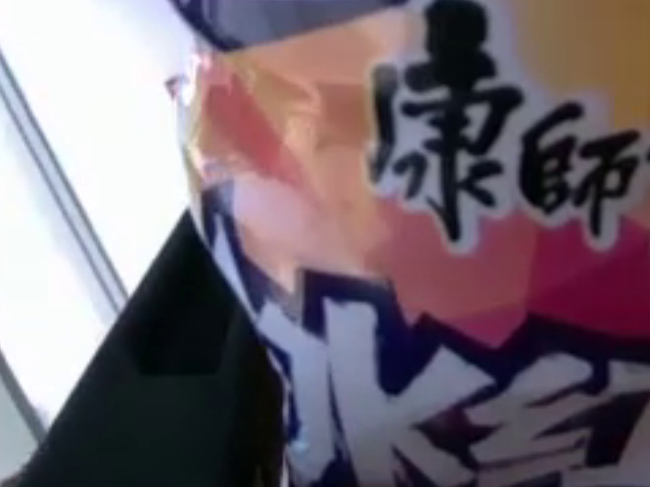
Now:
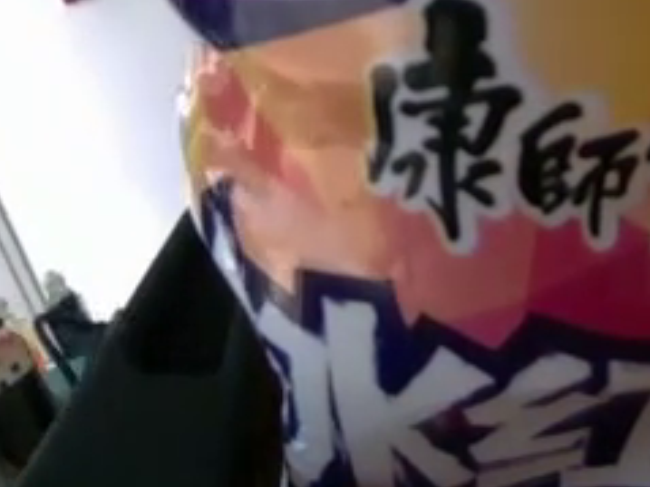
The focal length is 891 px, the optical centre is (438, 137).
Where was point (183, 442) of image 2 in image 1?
on the gripper
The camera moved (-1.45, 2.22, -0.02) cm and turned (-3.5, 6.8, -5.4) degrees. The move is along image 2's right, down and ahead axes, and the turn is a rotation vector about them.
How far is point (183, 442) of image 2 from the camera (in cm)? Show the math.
Match in image 1: it moves with the camera, so can't triangulate
Estimated depth ≈ 7.2 cm
